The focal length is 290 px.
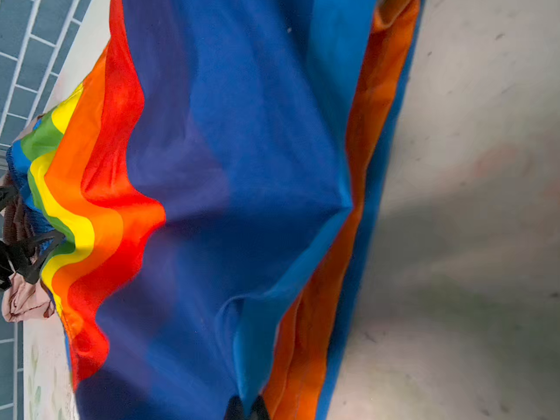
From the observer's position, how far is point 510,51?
0.365ft

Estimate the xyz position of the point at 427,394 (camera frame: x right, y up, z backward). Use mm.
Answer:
(53, -63, -110)

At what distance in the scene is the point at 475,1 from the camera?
0.119 metres

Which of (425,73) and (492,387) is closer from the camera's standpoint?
(492,387)

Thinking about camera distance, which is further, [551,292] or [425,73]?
[425,73]

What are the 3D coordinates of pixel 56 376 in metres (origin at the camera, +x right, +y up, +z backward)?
(-0.343, -0.239, -0.390)

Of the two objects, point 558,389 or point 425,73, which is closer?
point 558,389

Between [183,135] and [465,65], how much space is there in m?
0.114

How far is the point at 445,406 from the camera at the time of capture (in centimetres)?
10.7

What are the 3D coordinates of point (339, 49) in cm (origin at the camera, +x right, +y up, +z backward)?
(2.1, 5.4, -11.7)

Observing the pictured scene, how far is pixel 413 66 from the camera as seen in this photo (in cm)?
12.8

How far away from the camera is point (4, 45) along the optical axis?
0.464 meters

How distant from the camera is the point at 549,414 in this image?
0.092m

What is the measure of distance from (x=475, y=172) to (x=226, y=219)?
0.097 metres

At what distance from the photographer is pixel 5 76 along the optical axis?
1.669 ft

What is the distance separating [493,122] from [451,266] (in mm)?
47

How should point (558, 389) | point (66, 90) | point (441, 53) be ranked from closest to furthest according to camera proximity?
1. point (558, 389)
2. point (441, 53)
3. point (66, 90)

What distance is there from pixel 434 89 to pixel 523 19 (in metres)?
0.027

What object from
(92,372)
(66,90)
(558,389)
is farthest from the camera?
(66,90)

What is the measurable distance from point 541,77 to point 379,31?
5.3 centimetres

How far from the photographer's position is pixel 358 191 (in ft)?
0.424

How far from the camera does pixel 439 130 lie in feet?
0.395

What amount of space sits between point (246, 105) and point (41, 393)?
23.83 inches
